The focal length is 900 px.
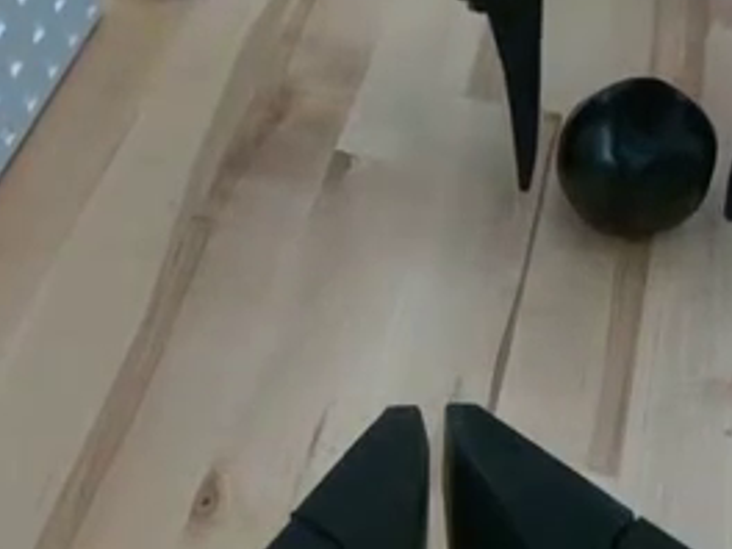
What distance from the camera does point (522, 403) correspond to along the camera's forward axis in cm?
30.9

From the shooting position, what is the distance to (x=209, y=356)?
321 mm

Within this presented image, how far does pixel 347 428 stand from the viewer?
0.304 m

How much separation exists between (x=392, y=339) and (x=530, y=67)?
108 mm

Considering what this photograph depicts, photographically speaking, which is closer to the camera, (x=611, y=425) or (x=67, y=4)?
(x=611, y=425)

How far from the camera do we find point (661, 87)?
0.322 metres

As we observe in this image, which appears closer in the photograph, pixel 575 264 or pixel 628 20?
pixel 575 264

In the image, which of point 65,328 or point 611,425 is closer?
point 611,425

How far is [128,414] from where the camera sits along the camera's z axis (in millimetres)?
309

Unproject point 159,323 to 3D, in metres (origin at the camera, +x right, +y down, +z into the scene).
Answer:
(-0.076, 0.018, 0.328)

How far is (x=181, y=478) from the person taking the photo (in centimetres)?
29.6

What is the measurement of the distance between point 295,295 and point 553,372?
97mm

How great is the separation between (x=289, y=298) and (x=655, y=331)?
0.133m

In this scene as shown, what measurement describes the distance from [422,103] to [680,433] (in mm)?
172

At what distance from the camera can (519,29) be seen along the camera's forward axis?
308mm

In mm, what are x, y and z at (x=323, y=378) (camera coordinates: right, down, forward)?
(-15, 37, 315)

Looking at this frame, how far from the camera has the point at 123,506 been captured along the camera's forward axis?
290 millimetres
